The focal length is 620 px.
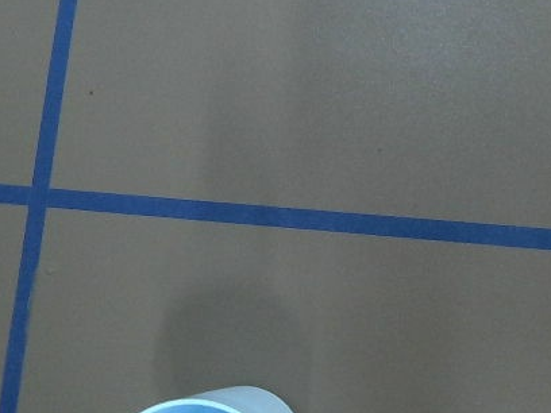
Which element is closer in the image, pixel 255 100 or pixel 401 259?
pixel 401 259

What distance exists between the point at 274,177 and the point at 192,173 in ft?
0.140

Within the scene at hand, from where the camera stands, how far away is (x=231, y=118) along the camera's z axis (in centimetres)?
32.0

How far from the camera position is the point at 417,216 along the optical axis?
29.7 cm

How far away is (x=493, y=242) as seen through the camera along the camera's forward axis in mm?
290

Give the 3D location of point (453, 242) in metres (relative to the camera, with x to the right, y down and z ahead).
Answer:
(0.085, 0.017, 0.293)

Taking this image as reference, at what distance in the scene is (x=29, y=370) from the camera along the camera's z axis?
327 mm

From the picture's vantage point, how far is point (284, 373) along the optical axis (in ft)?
0.992

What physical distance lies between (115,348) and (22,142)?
120 mm

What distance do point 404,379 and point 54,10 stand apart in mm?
265

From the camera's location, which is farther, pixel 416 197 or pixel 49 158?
pixel 49 158

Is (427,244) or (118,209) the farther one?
(118,209)

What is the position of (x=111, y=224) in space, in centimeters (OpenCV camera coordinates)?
(-8.3, 0.9, 32.6)

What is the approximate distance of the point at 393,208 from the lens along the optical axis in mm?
300

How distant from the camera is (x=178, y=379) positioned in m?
0.312

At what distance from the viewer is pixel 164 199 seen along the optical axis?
322 mm

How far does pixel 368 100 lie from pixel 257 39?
6.6 cm

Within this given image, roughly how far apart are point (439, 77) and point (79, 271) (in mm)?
207

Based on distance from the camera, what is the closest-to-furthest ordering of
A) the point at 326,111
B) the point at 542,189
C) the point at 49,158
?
1. the point at 542,189
2. the point at 326,111
3. the point at 49,158

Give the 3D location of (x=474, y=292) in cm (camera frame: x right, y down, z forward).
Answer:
(9.4, 4.1, 28.9)

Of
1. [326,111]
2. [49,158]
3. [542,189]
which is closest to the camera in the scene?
[542,189]

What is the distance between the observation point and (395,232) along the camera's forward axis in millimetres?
299

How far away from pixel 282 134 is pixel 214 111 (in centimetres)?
3.8
